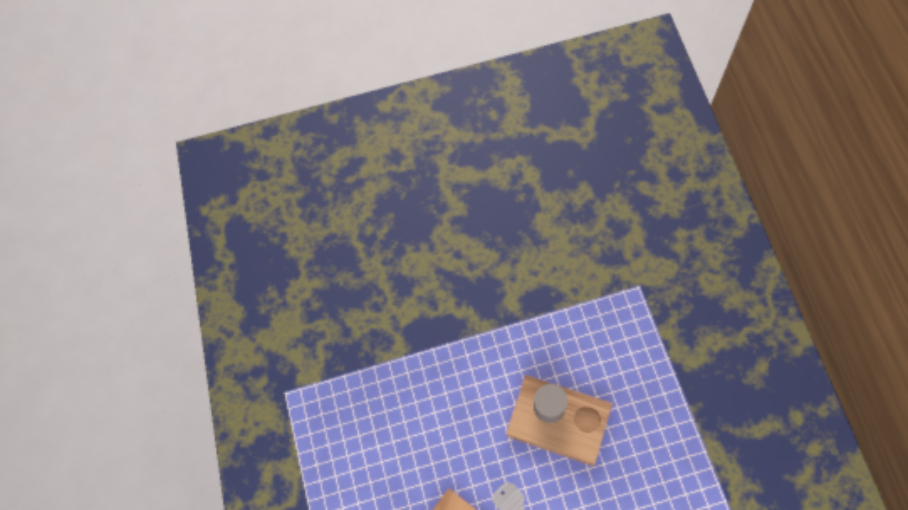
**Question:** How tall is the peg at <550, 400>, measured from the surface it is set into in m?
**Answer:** 0.034

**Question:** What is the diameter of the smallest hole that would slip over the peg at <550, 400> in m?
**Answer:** 0.031

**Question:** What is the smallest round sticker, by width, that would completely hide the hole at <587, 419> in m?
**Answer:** 0.025

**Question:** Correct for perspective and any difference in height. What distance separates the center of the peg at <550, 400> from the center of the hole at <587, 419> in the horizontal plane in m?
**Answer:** 0.038

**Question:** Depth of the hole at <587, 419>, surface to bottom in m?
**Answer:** 0.007

